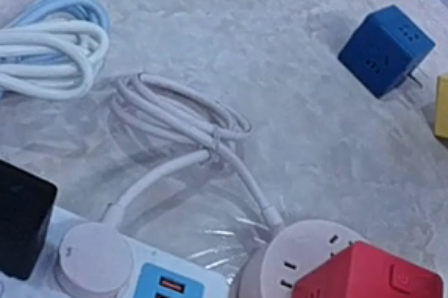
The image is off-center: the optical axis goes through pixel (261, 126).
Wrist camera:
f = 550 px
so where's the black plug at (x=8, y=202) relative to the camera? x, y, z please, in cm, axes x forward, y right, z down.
(20.5, -10.2, 3.0)
